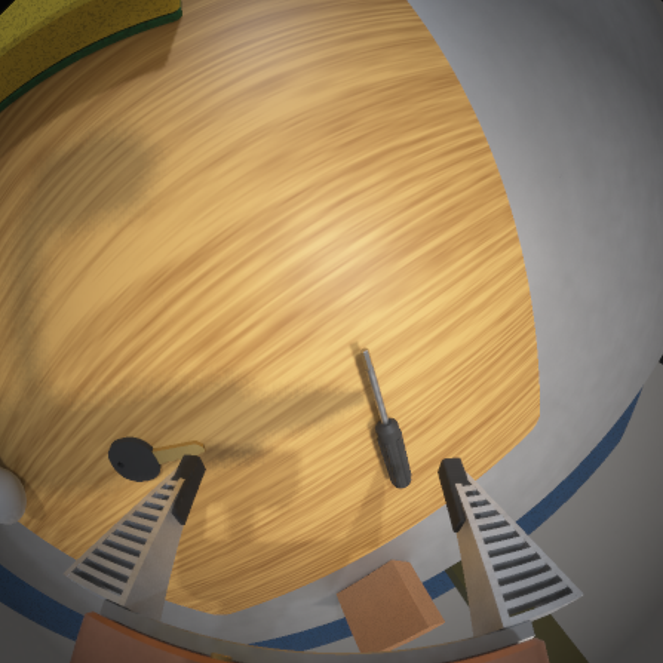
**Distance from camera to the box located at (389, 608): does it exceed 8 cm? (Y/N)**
Y

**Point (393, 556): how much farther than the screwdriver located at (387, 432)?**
roughly 9.2 cm

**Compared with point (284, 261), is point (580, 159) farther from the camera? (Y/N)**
Y

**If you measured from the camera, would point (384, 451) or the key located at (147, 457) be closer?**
the key located at (147, 457)

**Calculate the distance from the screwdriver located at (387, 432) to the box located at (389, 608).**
roughly 22.3 cm

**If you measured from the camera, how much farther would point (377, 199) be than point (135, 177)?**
roughly 3.1 cm

